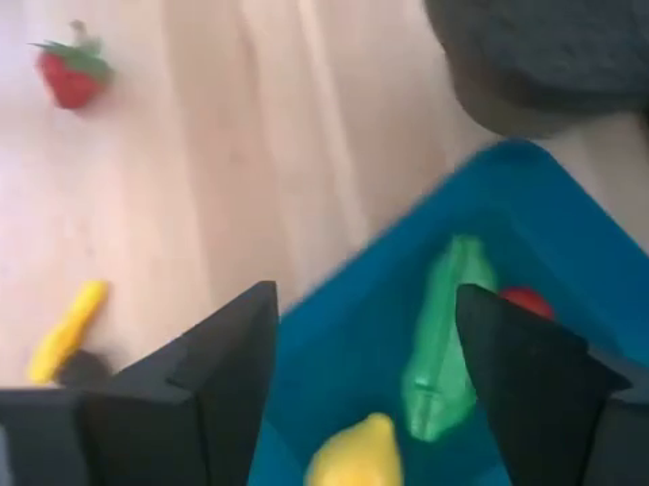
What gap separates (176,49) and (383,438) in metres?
0.25

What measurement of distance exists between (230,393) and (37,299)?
0.26 meters

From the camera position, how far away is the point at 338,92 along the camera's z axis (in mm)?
253

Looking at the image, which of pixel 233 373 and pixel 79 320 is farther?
pixel 79 320

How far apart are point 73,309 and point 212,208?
0.330 ft

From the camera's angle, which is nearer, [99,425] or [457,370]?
[99,425]

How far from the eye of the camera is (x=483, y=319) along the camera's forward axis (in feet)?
0.30

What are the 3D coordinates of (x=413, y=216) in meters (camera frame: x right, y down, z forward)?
(0.047, -0.014, 0.233)

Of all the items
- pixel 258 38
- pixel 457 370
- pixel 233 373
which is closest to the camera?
pixel 233 373

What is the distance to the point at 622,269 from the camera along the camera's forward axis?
0.569 feet

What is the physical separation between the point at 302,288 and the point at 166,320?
0.08 metres

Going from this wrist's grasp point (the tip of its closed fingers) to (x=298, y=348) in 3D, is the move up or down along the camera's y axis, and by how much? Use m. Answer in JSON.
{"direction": "down", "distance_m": 0.040}

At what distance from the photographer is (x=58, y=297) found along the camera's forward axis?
0.27 m

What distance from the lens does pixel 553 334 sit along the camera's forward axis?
0.08 metres

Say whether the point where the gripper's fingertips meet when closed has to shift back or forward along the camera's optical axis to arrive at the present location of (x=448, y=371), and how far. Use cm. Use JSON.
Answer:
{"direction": "forward", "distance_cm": 9.0}

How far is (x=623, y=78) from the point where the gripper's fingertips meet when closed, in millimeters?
110

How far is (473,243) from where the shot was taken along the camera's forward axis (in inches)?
8.27

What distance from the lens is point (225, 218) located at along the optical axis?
0.844 feet

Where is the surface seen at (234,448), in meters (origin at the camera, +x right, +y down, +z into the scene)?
(-0.016, 0.037, 0.079)

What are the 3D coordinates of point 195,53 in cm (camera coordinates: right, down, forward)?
(-8.0, -11.8, 27.2)

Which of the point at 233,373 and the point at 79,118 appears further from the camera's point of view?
the point at 79,118

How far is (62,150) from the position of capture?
0.28m

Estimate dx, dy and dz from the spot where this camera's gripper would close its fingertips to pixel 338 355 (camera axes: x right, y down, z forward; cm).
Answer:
(-0.2, 4.2, 12.8)

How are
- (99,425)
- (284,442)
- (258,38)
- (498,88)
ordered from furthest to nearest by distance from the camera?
(258,38), (284,442), (498,88), (99,425)

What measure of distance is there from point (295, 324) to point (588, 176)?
0.17m

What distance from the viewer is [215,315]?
8.6 cm

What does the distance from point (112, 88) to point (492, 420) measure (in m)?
0.29
